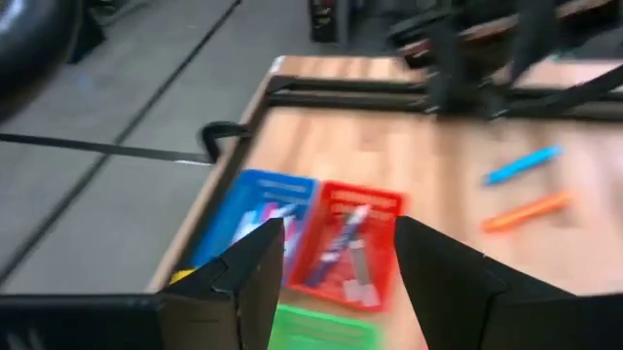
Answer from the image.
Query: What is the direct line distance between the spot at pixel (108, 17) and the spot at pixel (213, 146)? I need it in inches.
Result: 151.0 in
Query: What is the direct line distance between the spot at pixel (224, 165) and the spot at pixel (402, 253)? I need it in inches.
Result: 18.3 in
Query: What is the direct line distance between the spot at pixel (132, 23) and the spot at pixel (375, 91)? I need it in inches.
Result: 142.9 in
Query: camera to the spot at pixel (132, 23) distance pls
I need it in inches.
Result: 128.6 in
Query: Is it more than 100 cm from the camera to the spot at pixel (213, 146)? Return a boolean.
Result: False
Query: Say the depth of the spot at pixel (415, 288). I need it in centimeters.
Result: 9.0 cm
